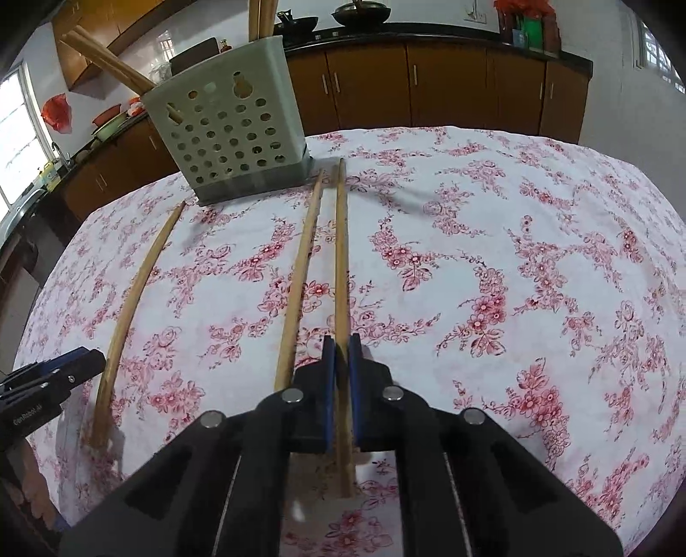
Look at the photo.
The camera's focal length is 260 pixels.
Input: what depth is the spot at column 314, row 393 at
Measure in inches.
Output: It's about 3.0 in away.
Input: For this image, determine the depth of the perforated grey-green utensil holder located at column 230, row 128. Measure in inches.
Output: Its depth is about 7.3 in.
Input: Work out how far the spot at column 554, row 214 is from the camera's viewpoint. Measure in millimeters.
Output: Approximately 165 mm.
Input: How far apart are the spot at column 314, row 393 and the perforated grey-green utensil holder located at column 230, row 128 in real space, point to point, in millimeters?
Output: Estimated: 216 mm.
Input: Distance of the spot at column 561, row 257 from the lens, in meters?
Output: It's 0.138 m away.
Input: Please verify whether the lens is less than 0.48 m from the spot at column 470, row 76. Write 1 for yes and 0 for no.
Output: 0
